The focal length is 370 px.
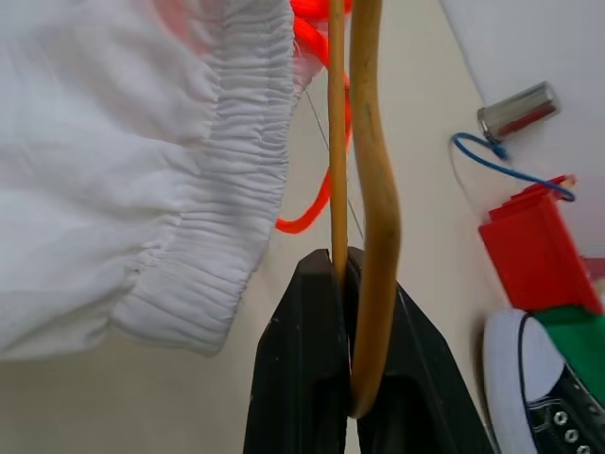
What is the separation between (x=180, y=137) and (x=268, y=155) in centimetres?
2.3

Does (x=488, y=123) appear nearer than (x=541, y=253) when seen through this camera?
No

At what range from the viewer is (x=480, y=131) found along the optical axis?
0.493 metres

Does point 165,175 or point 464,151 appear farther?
point 464,151

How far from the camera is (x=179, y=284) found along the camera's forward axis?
0.265ft

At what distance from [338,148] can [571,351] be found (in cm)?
40.1

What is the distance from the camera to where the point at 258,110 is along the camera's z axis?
0.098m

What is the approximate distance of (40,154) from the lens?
7.9 centimetres

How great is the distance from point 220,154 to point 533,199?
362 mm

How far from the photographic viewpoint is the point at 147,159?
0.091m

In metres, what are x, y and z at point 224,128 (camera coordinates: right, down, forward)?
(-0.019, -0.026, 0.097)

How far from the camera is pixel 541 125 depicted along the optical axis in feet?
1.635

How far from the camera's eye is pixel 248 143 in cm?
9.7

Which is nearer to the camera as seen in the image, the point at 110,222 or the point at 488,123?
the point at 110,222

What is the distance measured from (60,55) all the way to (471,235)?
1.232 feet

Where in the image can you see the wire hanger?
(366, 188)

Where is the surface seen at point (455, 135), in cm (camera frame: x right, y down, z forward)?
(17.9, -10.3, 42.2)

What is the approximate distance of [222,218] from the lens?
91mm
